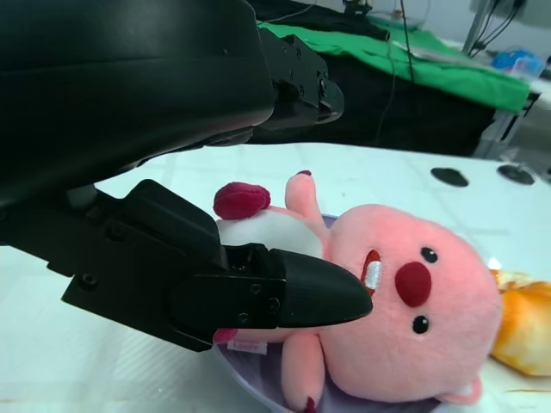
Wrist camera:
which nearer the point at column 460, row 129 or the point at column 15, row 368: the point at column 15, row 368
front-most of the point at column 126, row 382, the point at column 186, row 181: the point at column 126, row 382
distance from camera to the doll seen at column 405, row 293: 18.2 cm
